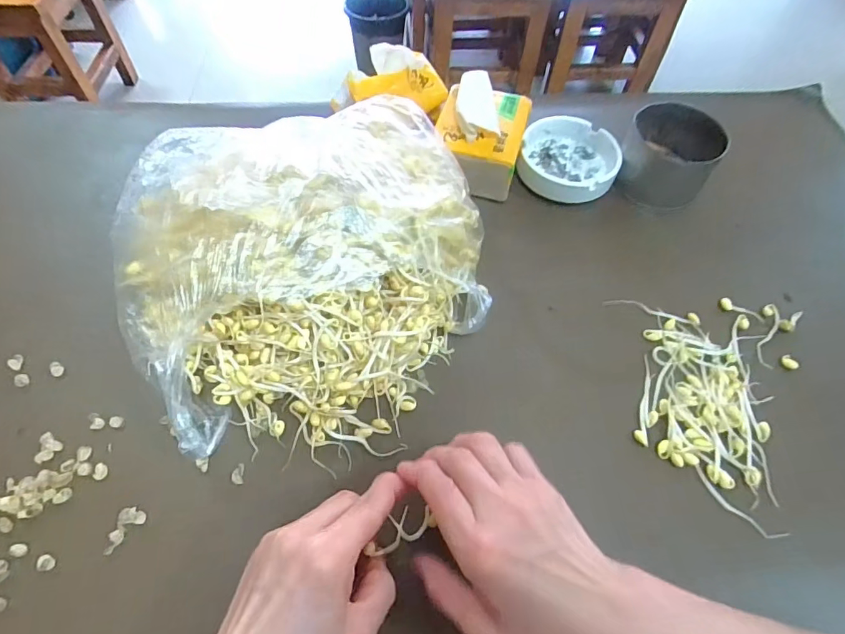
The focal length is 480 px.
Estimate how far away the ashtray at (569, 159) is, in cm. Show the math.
Edges: (516, 161), (622, 161)
Physical size ≈ 10.7 cm
Apparent size = 622 − 516 = 106 px
Distance from the camera = focal length × physical size / apparent size = 480 × 10.7 / 106 = 48.5 cm
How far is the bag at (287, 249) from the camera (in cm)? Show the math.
Edges: (114, 286), (487, 288)
Physical size ≈ 28.3 cm
Apparent size = √((487 − 114)² + (288 − 286)²) = 373 px
Distance from the camera = focal length × physical size / apparent size = 480 × 28.3 / 373 = 36.4 cm
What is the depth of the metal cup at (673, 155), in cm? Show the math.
Edges: (621, 150), (728, 150)
Physical size ≈ 10.6 cm
Apparent size = 728 − 621 = 107 px
Distance from the camera = focal length × physical size / apparent size = 480 × 10.6 / 107 = 47.6 cm
